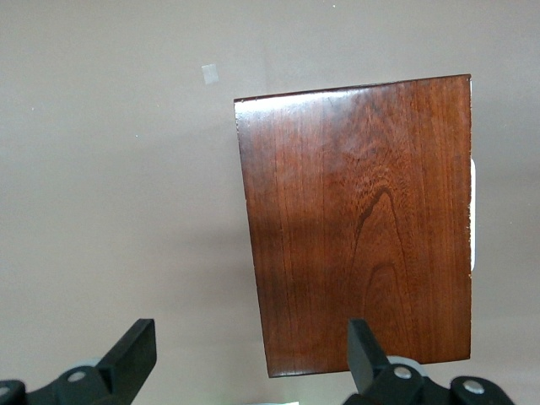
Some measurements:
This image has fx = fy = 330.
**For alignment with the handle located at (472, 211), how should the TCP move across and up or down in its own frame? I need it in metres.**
0.239 metres to the right, then 0.038 metres up.

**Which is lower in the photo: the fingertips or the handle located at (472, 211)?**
The fingertips.

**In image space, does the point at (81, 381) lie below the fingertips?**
Yes.

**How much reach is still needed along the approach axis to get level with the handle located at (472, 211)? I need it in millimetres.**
Approximately 212 millimetres.

